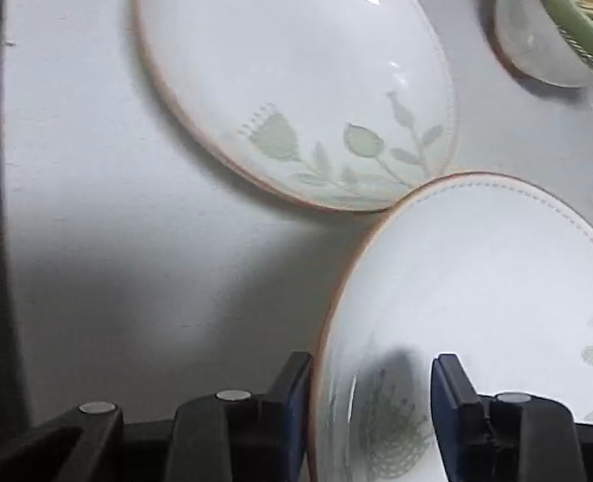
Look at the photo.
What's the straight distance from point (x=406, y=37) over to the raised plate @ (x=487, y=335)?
20.0 cm
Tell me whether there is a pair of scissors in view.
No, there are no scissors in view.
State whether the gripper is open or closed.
The gripper is open, with a gap between its fingers.
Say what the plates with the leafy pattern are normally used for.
Serving and eating food.
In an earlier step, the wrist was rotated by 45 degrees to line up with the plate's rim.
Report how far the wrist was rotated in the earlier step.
The wrist was rotated by 45 degrees.
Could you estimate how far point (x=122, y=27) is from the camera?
26.0 cm
